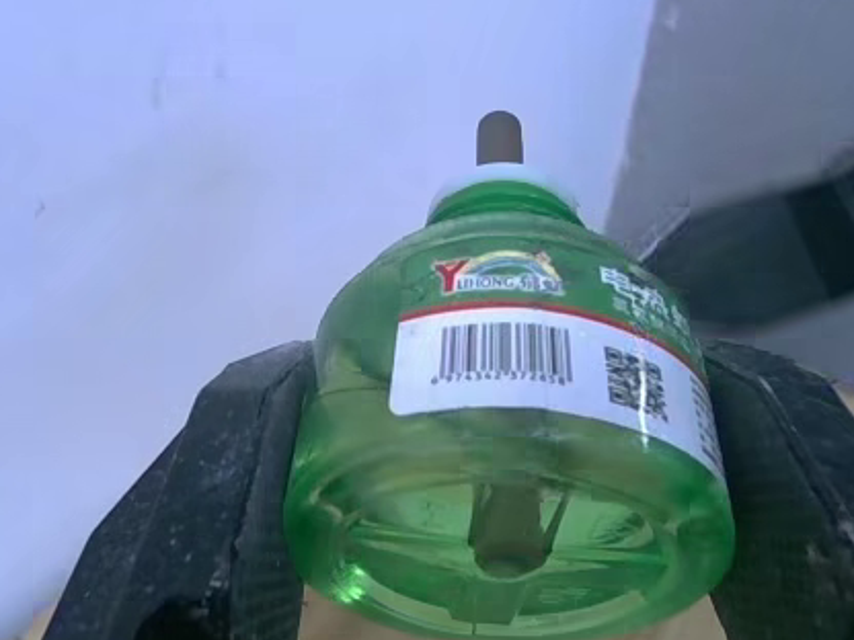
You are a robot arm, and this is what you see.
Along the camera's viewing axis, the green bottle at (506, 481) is 6.7 cm out.
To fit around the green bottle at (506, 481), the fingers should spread 4.6 cm.
